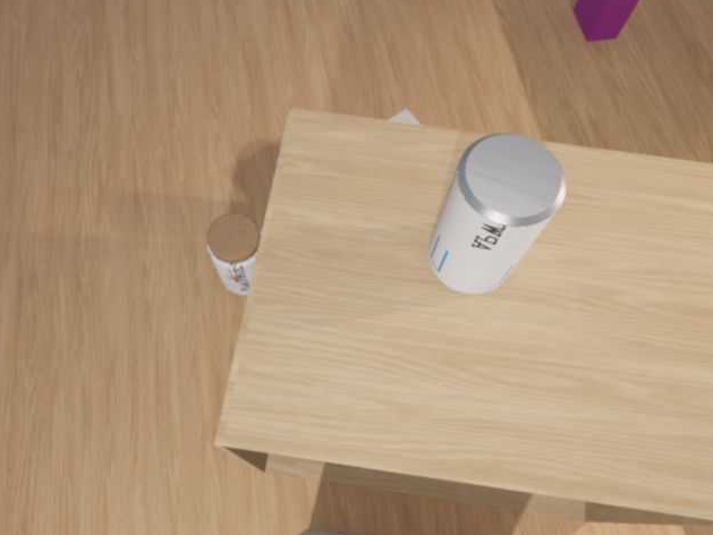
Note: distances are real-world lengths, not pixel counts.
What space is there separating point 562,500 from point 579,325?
0.319 metres

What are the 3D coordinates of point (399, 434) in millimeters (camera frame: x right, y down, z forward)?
(30, 117, 404)

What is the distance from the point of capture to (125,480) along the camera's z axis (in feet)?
2.142

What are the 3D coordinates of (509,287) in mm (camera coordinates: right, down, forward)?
(119, 15, 451)

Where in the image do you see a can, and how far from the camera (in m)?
(494, 211), 0.337 m

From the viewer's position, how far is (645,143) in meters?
1.683

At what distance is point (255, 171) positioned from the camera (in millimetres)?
821

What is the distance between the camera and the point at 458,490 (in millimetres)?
660

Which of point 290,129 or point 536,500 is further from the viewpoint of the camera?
point 536,500

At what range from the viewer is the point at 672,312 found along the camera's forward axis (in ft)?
1.473

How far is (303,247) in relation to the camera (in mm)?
457

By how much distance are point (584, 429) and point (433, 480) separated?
293 millimetres

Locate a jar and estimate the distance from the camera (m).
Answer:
(234, 249), 0.649 m

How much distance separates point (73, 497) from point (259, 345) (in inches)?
15.26

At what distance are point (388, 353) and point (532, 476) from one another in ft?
0.425

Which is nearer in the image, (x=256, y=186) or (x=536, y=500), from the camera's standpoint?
(x=536, y=500)

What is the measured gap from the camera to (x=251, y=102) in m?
0.869

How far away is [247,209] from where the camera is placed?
2.615 feet

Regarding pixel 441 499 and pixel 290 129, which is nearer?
pixel 290 129
